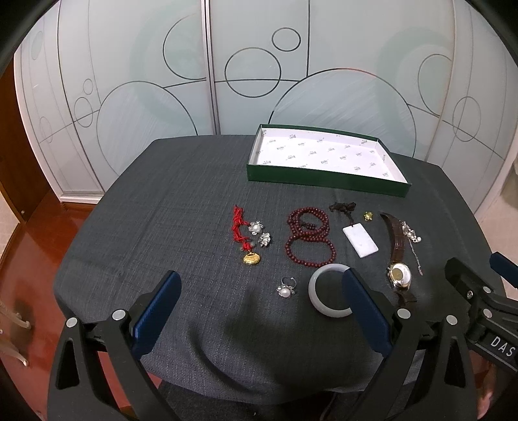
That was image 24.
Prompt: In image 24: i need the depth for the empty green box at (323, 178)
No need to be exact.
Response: The camera is 13 inches from the empty green box at (323, 178).

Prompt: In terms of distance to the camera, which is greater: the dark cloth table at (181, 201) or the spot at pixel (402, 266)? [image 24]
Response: The farther one is the dark cloth table at (181, 201).

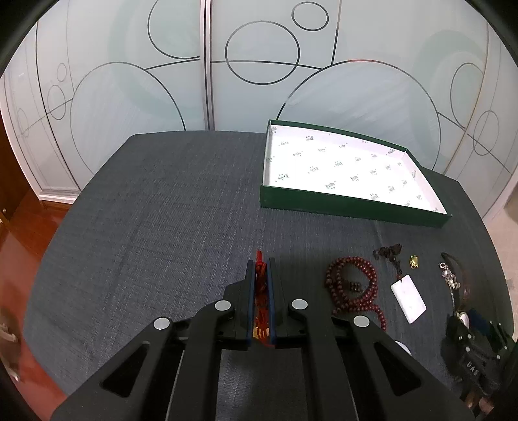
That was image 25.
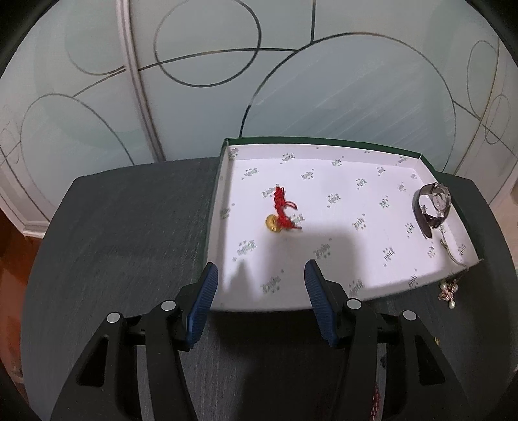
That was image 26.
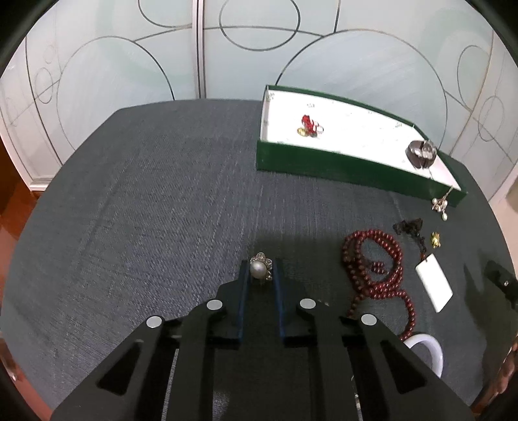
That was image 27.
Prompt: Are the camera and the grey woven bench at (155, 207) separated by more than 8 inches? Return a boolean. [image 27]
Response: false

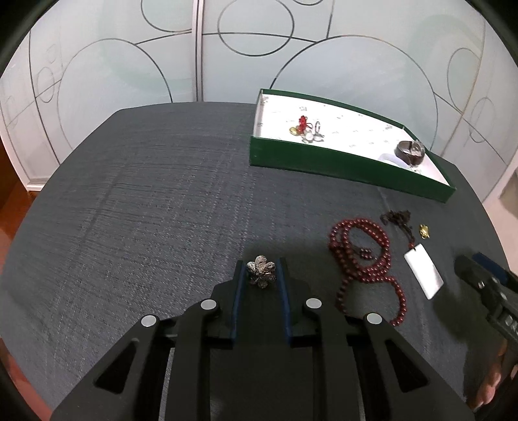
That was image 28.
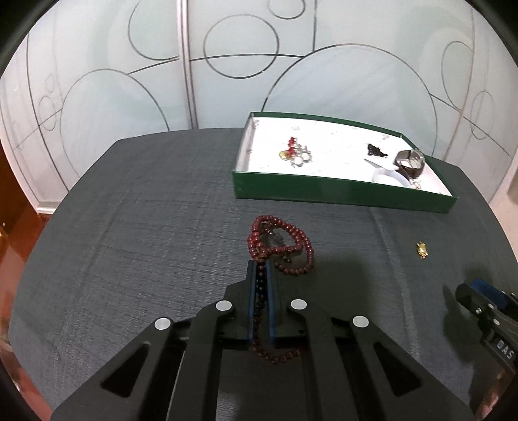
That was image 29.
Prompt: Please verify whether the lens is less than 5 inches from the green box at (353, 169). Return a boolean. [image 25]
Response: false

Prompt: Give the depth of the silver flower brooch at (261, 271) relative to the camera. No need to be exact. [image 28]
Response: The silver flower brooch at (261, 271) sits about 5 inches away.

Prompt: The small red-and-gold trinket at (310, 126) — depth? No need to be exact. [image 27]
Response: Depth: 10 inches.

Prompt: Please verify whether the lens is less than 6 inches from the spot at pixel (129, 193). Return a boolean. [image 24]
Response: false

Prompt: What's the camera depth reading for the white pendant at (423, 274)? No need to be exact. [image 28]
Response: 6 inches or so.

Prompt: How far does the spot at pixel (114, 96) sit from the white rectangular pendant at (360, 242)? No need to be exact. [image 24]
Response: I'd say 33 inches.

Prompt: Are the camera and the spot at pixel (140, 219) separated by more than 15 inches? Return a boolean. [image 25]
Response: false

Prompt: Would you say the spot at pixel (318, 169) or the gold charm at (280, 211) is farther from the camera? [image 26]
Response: The spot at pixel (318, 169) is the more distant one.

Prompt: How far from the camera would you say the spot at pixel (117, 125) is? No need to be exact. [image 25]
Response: About 17 inches.

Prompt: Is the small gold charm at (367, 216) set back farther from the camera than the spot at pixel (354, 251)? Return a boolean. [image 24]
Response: true

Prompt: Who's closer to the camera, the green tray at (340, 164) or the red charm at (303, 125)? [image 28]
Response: The closer one is the green tray.

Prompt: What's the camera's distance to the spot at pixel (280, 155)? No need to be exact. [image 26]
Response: The spot at pixel (280, 155) sits about 10 inches away.

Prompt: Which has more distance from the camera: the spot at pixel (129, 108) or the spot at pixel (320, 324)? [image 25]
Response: the spot at pixel (129, 108)

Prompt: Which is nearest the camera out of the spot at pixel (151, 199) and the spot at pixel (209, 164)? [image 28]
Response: Should be the spot at pixel (151, 199).

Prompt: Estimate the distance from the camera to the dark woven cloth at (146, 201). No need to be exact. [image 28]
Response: About 7 inches from the camera.

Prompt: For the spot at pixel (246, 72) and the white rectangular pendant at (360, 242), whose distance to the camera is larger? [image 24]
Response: The spot at pixel (246, 72) is the farther one.

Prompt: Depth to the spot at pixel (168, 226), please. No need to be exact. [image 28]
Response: Estimated at 6 inches.

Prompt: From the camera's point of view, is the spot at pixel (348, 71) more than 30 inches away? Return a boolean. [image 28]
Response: false

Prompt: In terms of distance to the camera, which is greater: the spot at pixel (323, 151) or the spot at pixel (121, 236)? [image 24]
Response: The spot at pixel (323, 151) is more distant.

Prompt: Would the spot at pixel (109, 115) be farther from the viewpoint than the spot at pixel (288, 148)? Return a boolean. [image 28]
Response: true

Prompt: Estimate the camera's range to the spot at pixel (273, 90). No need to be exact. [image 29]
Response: I'd say 14 inches.

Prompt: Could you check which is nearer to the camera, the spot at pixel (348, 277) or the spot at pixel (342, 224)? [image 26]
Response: The spot at pixel (348, 277) is nearer the lens.

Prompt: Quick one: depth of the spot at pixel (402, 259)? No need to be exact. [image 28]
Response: Around 6 inches.

